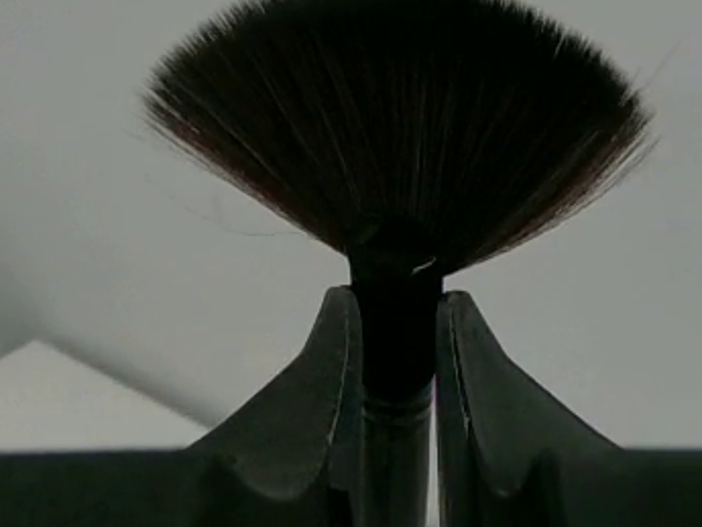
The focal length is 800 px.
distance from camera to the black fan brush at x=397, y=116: 12.5 centimetres
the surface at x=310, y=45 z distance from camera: 12.5 centimetres
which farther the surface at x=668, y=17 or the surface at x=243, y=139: the surface at x=668, y=17
